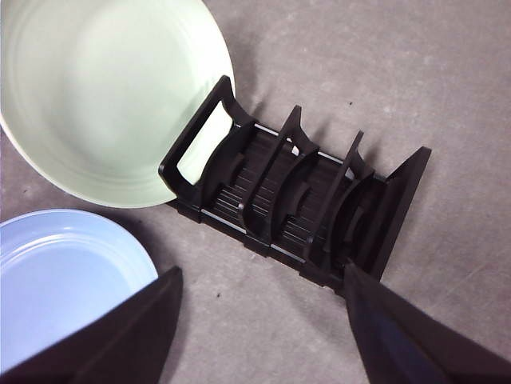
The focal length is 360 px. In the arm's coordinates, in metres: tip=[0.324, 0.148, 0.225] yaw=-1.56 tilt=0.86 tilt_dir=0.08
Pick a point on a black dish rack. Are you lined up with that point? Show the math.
Black dish rack: at (307, 208)
Where the gripper would land if lowered straight down: (277, 338)
Offset right in the image ~ 0.029 m
Offset up in the image ~ 0.111 m
Image right, in the arm's axes = (cos(yaw), sin(yaw)) = (cos(-1.56), sin(-1.56)) = (0.011, -1.000)
Image up, in the arm's axes = (-sin(yaw), cos(yaw)) = (1.000, 0.011)
Move = offset right * image right + offset up * image up = 0.029 * (0.011, -1.000) + 0.111 * (1.000, 0.011) = (0.111, -0.028) m
New position = tip + move = (0.324, 0.148) + (0.111, -0.028) = (0.435, 0.120) m
Distance to move = sqrt(0.111**2 + (-0.028)**2) = 0.114 m
Lined up (within 0.02 m)? 0.114 >= 0.02, so no
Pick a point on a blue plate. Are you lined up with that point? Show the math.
Blue plate: at (72, 264)
Where the gripper would land if lowered straight down: (277, 338)
Offset right in the image ~ -0.180 m
Offset up in the image ~ 0.059 m
Image right, in the arm's axes = (cos(yaw), sin(yaw)) = (cos(-1.56), sin(-1.56)) = (0.011, -1.000)
Image up, in the arm's axes = (-sin(yaw), cos(yaw)) = (1.000, 0.011)
Move = offset right * image right + offset up * image up = -0.180 * (0.011, -1.000) + 0.059 * (1.000, 0.011) = (0.057, 0.181) m
New position = tip + move = (0.324, 0.148) + (0.057, 0.181) = (0.381, 0.329) m
Distance to move = sqrt(0.057**2 + 0.181**2) = 0.190 m
Lined up (within 0.02 m)? 0.190 >= 0.02, so no
